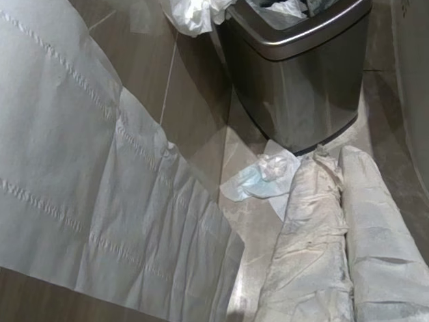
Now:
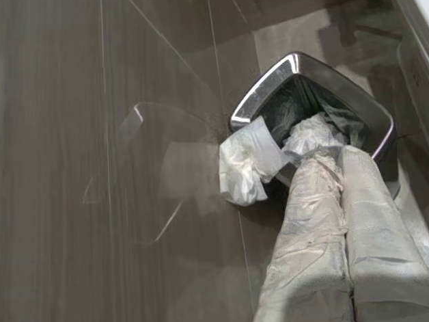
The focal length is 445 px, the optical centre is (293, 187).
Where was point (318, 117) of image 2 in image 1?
[293, 1]
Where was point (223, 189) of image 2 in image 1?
out of view
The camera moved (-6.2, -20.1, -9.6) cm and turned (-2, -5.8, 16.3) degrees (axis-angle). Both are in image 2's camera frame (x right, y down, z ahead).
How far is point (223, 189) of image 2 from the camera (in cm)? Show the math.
Same point in image 1: out of view, so can't triangulate
Depth by eye ≈ 63.1 cm
